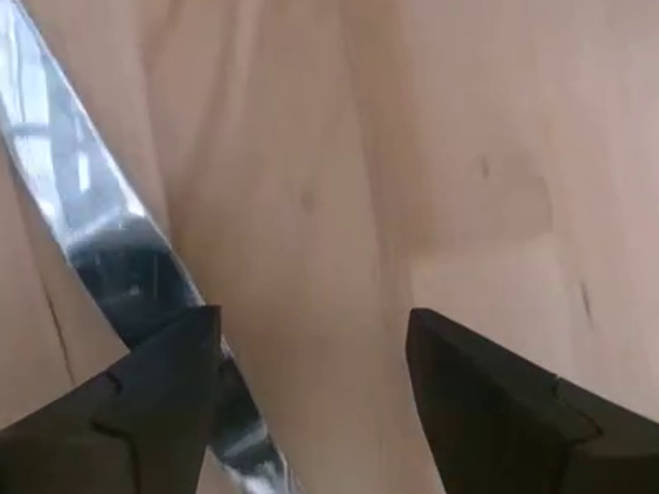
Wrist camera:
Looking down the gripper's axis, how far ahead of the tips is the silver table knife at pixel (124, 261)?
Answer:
Around 0.4 in
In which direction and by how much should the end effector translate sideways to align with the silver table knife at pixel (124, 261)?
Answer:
Left: 1.6 in
